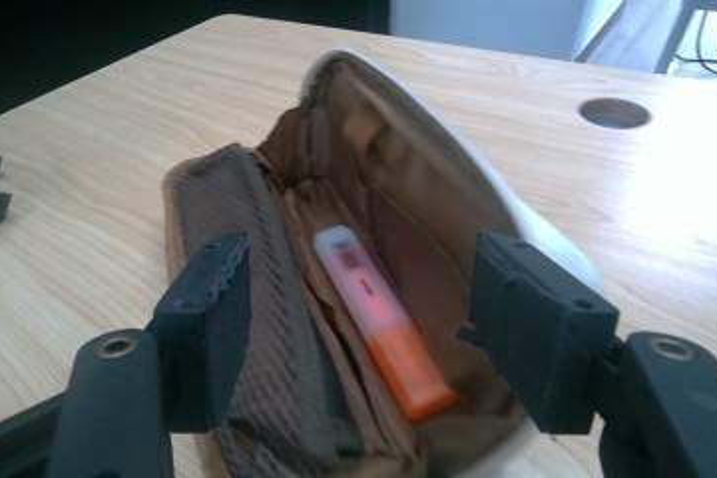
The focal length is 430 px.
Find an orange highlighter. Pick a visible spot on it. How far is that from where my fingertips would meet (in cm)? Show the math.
Where the fingertips would meet: pixel (358, 263), depth ≈ 11.2 cm
Orange highlighter: pixel (381, 321), depth ≈ 20.3 cm
Forward = object depth − fingertip depth = 20.3 − 11.2 = 9.1 cm
Right of the fingertips ≈ 1.8 cm
Down from the fingertips ≈ 3.2 cm
Total distance = √(forward² + right² + down²) = √(9.1² + 1.8² + 3.2²) = 9.8 cm
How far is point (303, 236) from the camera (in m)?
0.263
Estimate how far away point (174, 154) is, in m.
0.375
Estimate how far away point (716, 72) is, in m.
1.517
